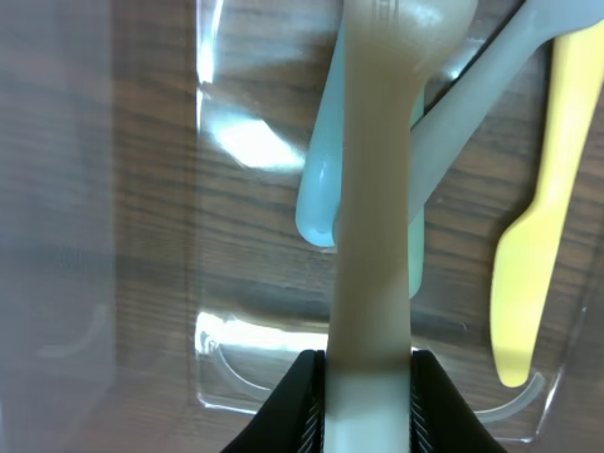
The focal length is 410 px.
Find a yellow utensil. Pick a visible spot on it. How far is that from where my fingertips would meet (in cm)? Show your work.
Where the fingertips would meet: at (361, 374), depth ~ 9.5 cm
Yellow utensil: at (583, 48), depth ~ 13.2 cm
Ahead = object depth - fingertip depth = 13.2 - 9.5 = 3.7 cm
Right of the fingertips ~ 7.2 cm
Down from the fingertips ~ -9.3 cm
Total distance = sqrt(ahead**2 + right**2 + down**2) = sqrt(3.7**2 + 7.2**2 + (-9.3)**2) = 12.3 cm
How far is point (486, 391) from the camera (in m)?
0.18
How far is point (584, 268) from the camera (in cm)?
16.9
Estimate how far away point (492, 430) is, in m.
0.19
